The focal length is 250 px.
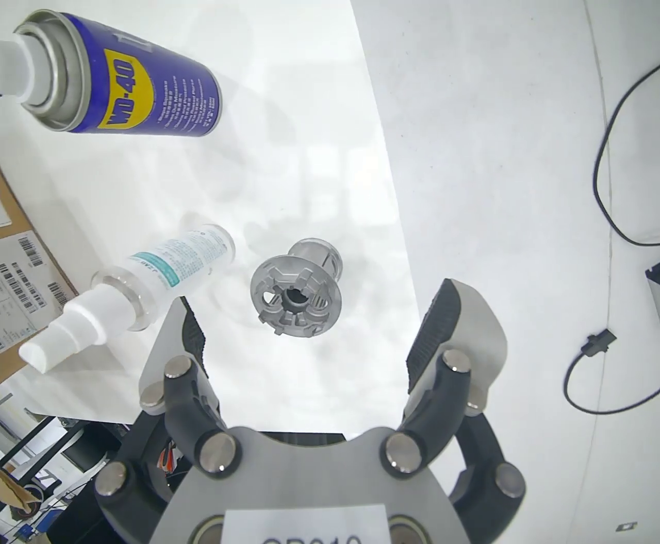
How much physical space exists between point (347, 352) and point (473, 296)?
0.164m

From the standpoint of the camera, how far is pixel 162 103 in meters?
0.117

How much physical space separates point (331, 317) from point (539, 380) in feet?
3.375

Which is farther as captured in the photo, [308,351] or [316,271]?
[308,351]

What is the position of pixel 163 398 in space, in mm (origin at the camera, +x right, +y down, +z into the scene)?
(-50, 39, 75)

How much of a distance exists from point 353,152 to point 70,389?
592 millimetres

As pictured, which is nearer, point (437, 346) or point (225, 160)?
point (437, 346)

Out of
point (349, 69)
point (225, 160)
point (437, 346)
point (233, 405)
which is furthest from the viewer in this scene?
point (233, 405)

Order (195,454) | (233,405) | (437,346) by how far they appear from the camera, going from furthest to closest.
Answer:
(233,405) > (437,346) > (195,454)

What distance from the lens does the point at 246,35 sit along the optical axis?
0.459 ft

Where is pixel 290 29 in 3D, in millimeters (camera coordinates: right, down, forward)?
(-22, -139, 135)

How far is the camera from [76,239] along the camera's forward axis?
242mm

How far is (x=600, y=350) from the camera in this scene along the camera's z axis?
0.724 m

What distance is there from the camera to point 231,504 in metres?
0.049

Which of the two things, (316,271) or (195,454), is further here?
(316,271)

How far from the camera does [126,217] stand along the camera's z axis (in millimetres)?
218

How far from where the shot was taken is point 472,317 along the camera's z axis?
0.283ft

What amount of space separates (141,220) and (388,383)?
27.4cm

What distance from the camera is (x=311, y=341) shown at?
240mm

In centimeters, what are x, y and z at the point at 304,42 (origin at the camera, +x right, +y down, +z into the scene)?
(-1.4, -13.3, 13.7)

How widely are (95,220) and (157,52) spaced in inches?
7.52

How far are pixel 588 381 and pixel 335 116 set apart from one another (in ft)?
3.835

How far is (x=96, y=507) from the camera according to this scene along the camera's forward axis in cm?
67.2
